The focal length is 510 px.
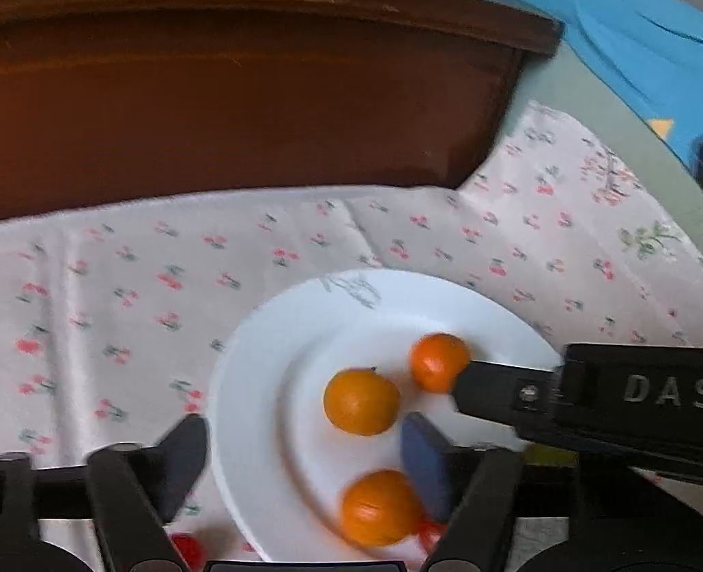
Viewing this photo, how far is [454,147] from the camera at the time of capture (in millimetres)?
399

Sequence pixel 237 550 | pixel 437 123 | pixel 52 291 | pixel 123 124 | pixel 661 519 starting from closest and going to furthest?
pixel 661 519 < pixel 237 550 < pixel 52 291 < pixel 123 124 < pixel 437 123

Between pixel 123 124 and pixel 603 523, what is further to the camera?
pixel 123 124

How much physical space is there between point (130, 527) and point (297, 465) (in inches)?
5.88

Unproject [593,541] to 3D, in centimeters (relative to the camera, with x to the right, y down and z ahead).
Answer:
(3.7, 3.8, 6.3)

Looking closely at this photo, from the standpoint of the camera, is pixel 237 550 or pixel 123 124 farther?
pixel 123 124

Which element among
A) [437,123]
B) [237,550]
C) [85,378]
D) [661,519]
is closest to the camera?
[661,519]

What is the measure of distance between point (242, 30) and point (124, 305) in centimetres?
16.9

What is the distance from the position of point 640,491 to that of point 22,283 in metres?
0.29

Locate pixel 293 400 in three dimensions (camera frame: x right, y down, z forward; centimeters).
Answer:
(-2.7, 5.3, 23.4)

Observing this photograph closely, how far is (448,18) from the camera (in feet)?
0.96

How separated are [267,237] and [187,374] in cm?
11.7

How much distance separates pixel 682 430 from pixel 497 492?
3.9 centimetres

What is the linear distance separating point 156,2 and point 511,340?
27.2 cm

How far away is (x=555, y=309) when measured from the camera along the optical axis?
34.3 centimetres

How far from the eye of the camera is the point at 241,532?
0.567 ft

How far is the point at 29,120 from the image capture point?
24.1 cm

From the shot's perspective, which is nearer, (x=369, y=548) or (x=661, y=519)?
(x=661, y=519)

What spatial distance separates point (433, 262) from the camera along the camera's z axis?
0.35 m

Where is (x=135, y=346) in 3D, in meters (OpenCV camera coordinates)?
(-0.108, 0.030, 0.238)

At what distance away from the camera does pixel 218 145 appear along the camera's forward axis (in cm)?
31.4

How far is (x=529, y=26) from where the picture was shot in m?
0.32

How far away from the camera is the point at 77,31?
218 mm
